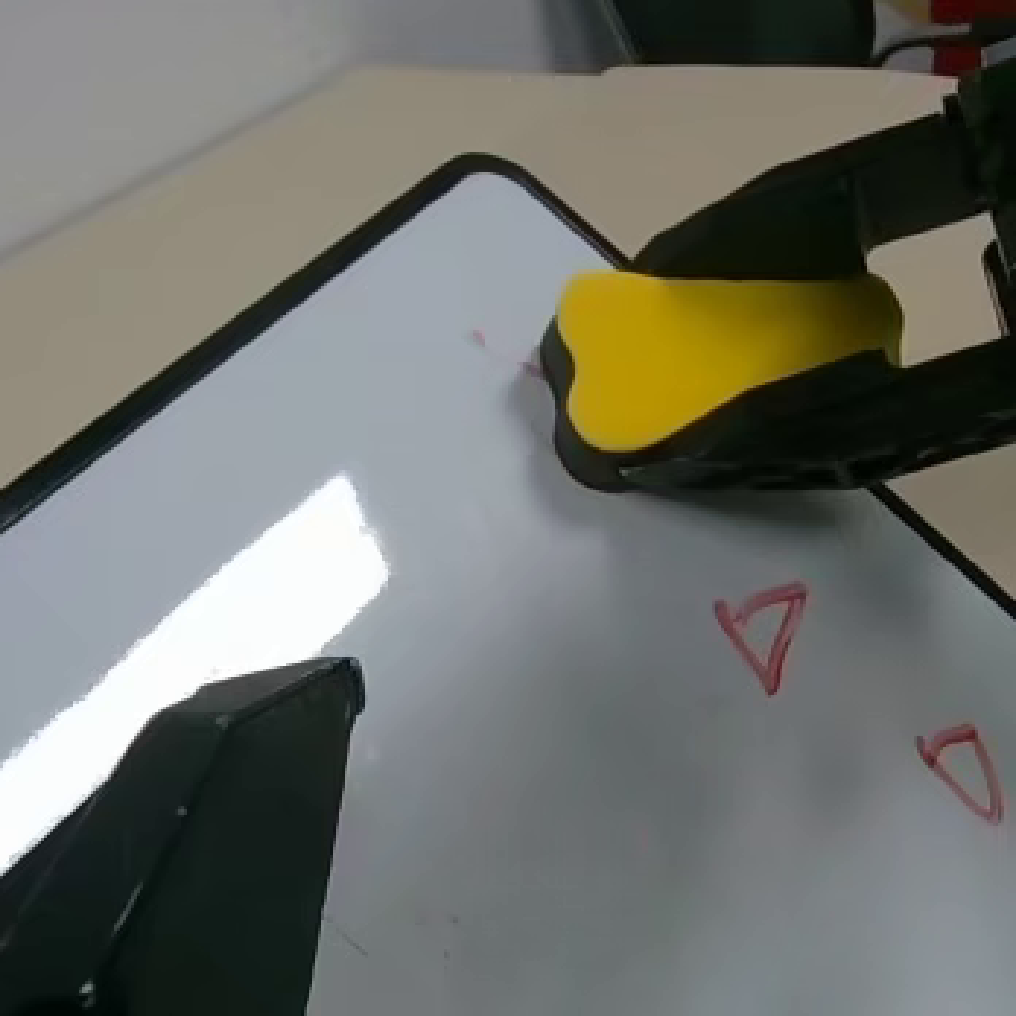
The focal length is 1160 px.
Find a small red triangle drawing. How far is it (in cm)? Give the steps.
Pixel: (769, 670)
Opposite edges: (759, 593), (781, 681)
Size in pixels = √((781 − 759)² + (681 − 593)²) = 91 px
Real size ≈ 1.7 cm
Depth = focal length × real size / size in pixels = 1160 × 1.7 / 91 = 21.7 cm
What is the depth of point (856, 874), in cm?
19.5
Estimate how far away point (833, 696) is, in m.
0.209
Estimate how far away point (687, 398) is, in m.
0.193
